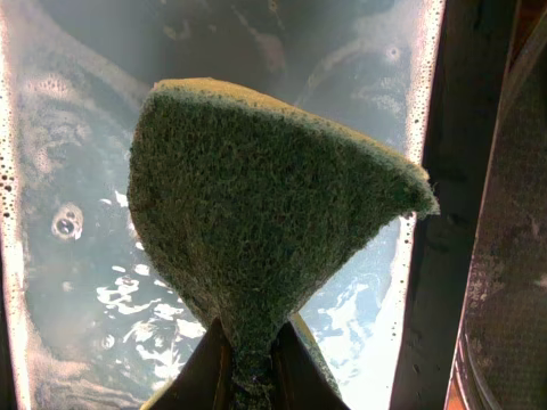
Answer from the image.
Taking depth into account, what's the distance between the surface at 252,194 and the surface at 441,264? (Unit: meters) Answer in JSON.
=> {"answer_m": 0.110}
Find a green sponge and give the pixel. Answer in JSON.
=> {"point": [260, 216]}
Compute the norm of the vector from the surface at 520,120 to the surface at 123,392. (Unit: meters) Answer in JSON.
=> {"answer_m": 0.212}
